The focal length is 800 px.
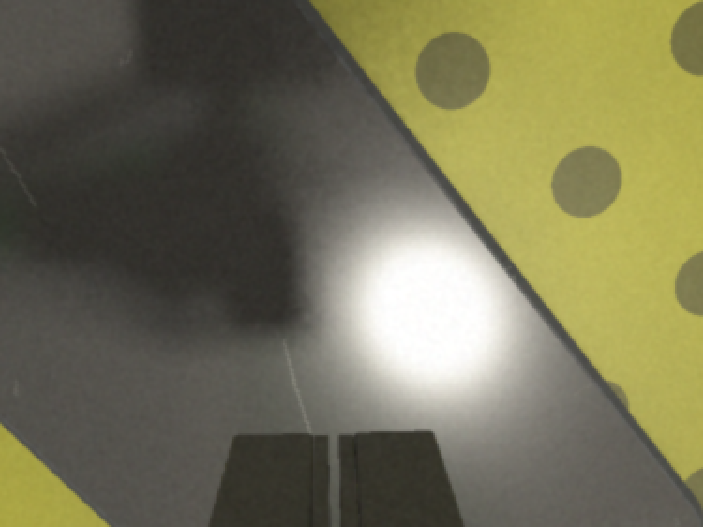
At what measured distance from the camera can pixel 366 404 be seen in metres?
0.127

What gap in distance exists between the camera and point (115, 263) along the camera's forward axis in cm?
11.5

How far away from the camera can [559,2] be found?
0.121m

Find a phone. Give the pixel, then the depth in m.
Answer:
(186, 222), 0.115 m

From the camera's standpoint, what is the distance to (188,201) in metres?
0.114

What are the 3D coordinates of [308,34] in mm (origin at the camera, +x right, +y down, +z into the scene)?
(-6, -32, 109)

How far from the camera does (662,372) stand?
0.465 feet

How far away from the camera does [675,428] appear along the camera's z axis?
0.477ft

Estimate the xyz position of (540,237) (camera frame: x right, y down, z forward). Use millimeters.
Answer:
(31, -4, 131)

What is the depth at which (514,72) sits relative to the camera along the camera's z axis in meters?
0.123

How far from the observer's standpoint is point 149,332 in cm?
11.9
